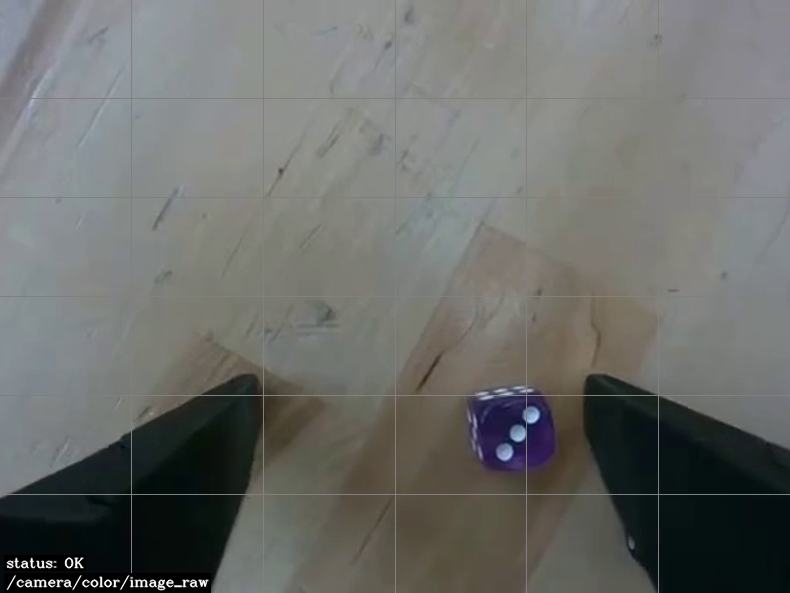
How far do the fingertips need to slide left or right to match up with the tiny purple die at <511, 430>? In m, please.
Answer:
0.014 to the right
